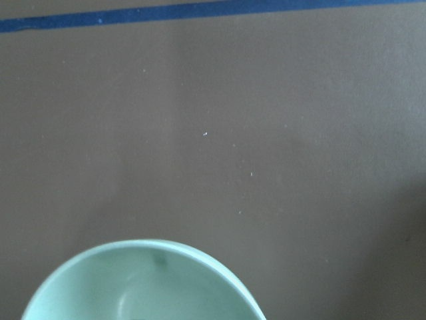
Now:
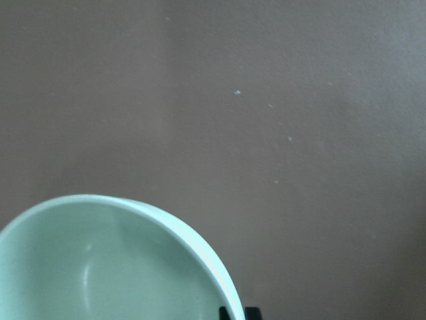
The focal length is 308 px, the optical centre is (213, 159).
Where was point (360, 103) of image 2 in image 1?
[312, 143]
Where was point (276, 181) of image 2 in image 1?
[241, 211]
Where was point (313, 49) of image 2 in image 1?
[271, 95]
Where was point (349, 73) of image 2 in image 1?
[302, 117]
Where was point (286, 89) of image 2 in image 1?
[248, 130]
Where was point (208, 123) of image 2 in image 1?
[181, 161]
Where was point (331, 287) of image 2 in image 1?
[291, 305]
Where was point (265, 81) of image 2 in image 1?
[230, 123]
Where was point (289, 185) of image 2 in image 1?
[253, 214]
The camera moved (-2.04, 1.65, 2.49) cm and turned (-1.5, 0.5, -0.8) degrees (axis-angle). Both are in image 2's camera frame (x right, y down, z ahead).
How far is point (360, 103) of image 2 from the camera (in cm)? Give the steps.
In image 1: (312, 143)
Lens distortion: small
Without the rotation = (312, 143) rotated by (1.5, -0.5, 0.8) degrees = (309, 136)
Disparity in x = 309 - 360 = -51 px
Pixels from centre = 309 - 213 = 96 px
Depth = (focal length · move right - pixels from centre · move ahead) / disparity = (308 · (-2.04) - 96 · 2.49) / (-51) = (-628.32 - 239.04) / (-51) = -867.36 / (-51) = 17.0 cm
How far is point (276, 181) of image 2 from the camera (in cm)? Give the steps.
In image 1: (241, 211)
Lens distortion: small
Without the rotation = (241, 211) rotated by (1.5, -0.5, 0.8) degrees = (238, 203)
Disparity in x = 238 - 276 = -38 px
Pixels from centre = 238 - 213 = 25 px
Depth = (focal length · move right - pixels from centre · move ahead) / disparity = (308 · (-2.04) - 25 · 2.49) / (-38) = (-628.32 - 62.25) / (-38) = -690.57 / (-38) = 18.2 cm
